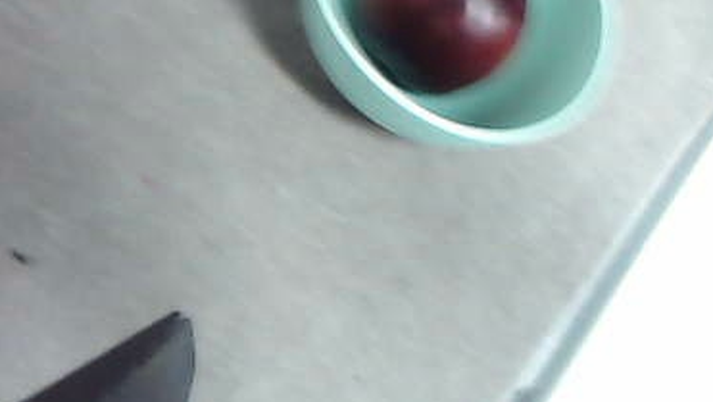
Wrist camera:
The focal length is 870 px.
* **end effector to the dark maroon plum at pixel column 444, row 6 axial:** 193 millimetres
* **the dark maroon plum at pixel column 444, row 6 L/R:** left
